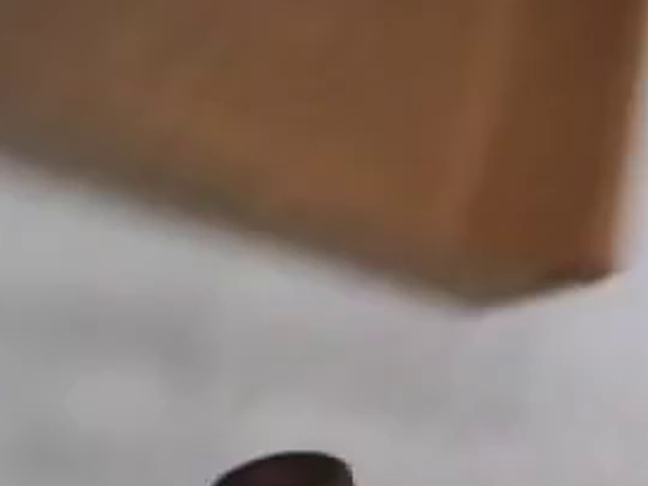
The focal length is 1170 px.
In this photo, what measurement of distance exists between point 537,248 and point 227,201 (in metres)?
0.066

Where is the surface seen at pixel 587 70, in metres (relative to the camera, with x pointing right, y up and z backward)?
(0.056, 0.037, -0.255)

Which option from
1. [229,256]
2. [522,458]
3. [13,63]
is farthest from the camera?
[522,458]

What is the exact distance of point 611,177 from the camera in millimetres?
238

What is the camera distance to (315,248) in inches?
9.12

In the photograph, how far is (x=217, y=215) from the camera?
0.221 metres

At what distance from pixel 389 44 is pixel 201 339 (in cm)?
7.3

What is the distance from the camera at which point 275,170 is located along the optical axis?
0.226 m

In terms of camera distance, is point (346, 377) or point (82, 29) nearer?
point (82, 29)

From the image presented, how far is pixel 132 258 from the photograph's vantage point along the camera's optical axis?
21.5 centimetres

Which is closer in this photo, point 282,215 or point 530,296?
point 282,215

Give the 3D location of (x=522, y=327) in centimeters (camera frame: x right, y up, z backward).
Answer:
(4.4, -1.9, -26.0)

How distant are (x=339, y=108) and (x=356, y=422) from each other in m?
0.063

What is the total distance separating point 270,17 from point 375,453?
0.089 meters

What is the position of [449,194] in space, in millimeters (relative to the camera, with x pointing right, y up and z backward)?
(26, 10, -245)

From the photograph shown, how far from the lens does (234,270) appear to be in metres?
0.225

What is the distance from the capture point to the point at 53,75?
203 mm

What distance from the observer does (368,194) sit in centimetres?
23.7

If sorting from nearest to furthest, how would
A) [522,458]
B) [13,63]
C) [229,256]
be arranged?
1. [13,63]
2. [229,256]
3. [522,458]

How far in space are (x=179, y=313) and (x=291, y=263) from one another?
26 mm

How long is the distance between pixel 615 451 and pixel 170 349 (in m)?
0.112

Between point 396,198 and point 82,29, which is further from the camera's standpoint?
point 396,198

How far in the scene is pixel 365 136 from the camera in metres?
0.237
